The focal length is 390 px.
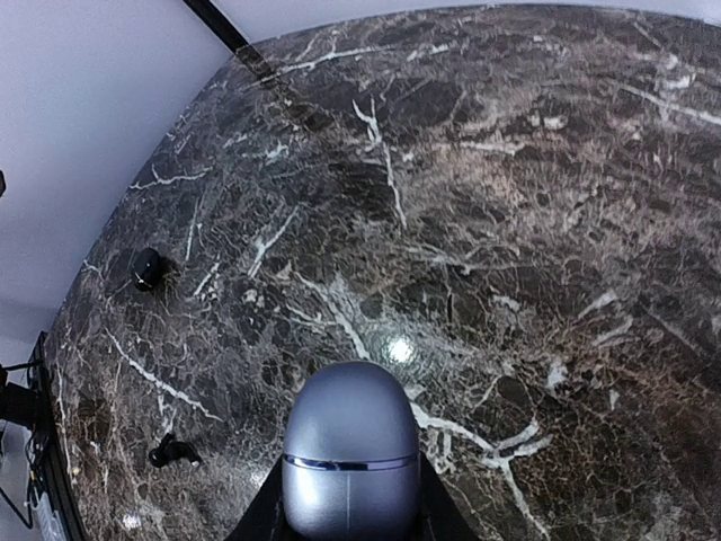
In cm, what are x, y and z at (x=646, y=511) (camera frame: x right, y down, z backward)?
(12.7, 10.3, -10.9)

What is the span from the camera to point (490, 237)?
21.2 centimetres

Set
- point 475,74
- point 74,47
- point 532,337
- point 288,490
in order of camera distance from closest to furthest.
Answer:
point 288,490
point 532,337
point 475,74
point 74,47

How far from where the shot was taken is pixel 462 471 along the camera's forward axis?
163 millimetres

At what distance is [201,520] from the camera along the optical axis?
8.76 inches

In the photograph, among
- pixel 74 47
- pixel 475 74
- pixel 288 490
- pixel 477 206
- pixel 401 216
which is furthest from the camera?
pixel 74 47

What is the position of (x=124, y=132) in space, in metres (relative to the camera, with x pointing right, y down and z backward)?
(-0.427, -0.263, -0.614)

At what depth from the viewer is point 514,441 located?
157mm

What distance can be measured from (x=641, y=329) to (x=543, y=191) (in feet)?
0.33

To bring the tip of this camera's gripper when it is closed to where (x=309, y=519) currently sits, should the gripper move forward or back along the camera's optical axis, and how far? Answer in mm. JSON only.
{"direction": "back", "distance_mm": 35}

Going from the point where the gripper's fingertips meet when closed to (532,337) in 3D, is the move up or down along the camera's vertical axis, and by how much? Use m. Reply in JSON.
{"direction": "up", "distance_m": 0.019}

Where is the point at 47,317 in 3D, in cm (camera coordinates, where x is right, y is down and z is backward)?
(-59.7, 9.1, -59.8)

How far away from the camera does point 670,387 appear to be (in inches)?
4.99

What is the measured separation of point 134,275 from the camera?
38.3 centimetres

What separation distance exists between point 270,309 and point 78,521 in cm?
35.5

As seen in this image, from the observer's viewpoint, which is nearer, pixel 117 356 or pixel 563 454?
pixel 563 454

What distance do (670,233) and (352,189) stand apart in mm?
219

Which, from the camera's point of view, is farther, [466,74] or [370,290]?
[466,74]

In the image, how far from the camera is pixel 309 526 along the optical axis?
60 mm

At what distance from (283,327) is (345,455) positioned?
20.8 centimetres

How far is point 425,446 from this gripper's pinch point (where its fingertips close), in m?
0.10

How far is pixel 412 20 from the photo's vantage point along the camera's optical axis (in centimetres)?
37.2

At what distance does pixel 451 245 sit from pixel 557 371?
9.6 centimetres

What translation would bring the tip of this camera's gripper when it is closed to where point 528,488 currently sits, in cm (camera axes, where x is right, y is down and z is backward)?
(8.1, 4.6, -4.9)

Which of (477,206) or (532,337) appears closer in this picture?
(532,337)

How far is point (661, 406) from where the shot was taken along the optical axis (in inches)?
4.96

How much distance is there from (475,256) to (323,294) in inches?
4.04
